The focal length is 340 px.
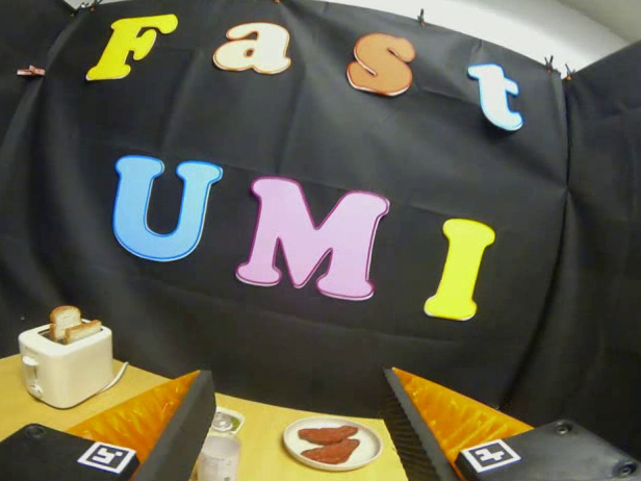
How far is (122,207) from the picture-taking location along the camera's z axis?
826 mm

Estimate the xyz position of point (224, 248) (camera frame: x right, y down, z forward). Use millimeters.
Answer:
(-240, 23, 829)

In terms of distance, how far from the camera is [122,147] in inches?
32.83

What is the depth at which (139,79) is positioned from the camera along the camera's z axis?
843 mm

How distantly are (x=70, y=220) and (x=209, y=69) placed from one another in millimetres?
659

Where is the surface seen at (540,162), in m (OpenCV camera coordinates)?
(0.679, -0.267, 0.867)

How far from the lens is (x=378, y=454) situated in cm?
52.5

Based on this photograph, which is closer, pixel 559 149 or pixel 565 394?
pixel 565 394

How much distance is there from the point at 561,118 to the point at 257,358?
1.29 meters

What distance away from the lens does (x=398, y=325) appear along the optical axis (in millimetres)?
836

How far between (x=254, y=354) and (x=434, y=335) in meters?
0.47

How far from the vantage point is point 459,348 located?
84.2 centimetres

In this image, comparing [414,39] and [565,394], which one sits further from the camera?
[414,39]

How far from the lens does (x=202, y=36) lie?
0.86m

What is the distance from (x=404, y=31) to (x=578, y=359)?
4.074ft

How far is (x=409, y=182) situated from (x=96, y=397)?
0.96m

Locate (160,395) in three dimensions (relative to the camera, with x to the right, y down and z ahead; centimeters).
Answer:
(-6.2, 7.1, 11.1)

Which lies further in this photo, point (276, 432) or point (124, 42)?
point (124, 42)

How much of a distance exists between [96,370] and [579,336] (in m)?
1.20

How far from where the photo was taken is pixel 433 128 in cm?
86.2

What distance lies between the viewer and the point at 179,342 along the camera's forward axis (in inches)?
32.18
